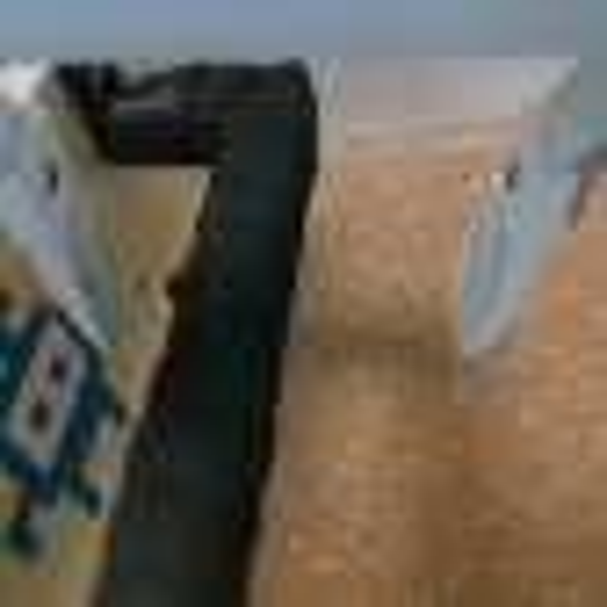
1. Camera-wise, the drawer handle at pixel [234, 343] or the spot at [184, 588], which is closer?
Depth-wise, of the drawer handle at pixel [234, 343] and the spot at [184, 588], the nearer is the spot at [184, 588].
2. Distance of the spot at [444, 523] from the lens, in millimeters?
Measured from the camera, the spot at [444, 523] is 306 mm away.
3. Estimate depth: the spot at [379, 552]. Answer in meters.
From the viewpoint of this photo, the spot at [379, 552] is 0.305 m away.
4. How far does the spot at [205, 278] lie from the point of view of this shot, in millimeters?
In this image, the depth of the spot at [205, 278] is roughly 194 mm.
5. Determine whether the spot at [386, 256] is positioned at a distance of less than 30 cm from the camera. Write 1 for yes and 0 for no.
0
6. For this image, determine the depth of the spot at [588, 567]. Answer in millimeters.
Measured from the camera, the spot at [588, 567] is 286 mm away.
